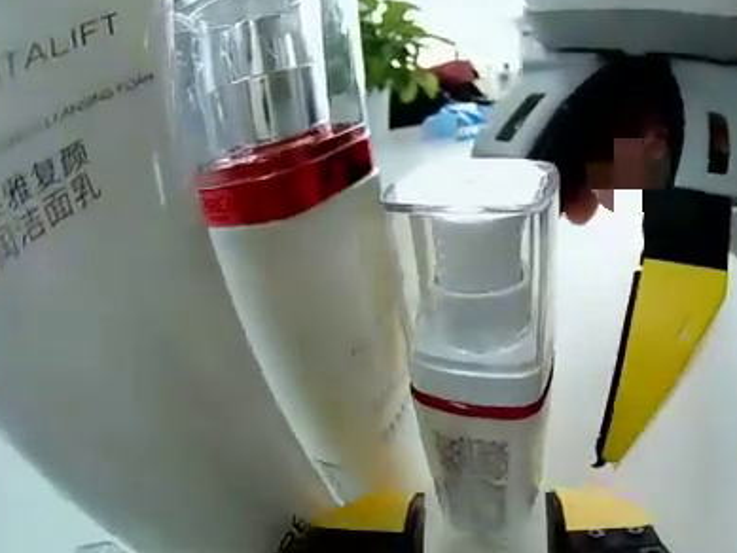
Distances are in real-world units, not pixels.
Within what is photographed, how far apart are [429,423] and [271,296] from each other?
0.136ft

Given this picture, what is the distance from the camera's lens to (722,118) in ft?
0.234

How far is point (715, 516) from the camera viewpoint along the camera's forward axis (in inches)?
3.39

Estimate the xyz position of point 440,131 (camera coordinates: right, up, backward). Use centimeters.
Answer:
(12.8, 28.5, -74.2)

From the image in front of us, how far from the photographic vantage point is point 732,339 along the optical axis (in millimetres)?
158

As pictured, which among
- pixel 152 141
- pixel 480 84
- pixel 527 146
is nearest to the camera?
pixel 152 141

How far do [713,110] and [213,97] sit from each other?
0.123 metres

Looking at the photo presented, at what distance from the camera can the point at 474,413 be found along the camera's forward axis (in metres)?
0.069

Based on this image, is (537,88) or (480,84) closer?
(537,88)

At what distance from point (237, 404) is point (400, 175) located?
1.620 ft

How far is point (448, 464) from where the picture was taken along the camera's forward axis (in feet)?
0.268

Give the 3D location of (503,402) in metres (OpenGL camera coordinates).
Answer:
(0.023, -0.022, -0.066)

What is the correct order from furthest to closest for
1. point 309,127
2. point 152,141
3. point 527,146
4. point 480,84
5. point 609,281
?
point 480,84 → point 609,281 → point 527,146 → point 309,127 → point 152,141

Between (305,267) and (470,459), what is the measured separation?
52 millimetres

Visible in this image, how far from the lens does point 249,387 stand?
0.074m

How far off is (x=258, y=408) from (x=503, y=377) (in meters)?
0.048

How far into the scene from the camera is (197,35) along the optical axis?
2.36 inches

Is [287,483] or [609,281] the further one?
[609,281]

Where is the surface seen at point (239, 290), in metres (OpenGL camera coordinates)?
(-0.027, -0.002, -0.079)

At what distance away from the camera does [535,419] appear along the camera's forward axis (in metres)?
0.068

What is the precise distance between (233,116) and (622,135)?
0.414 feet

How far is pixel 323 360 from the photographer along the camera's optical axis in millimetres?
88

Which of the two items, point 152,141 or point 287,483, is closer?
point 152,141
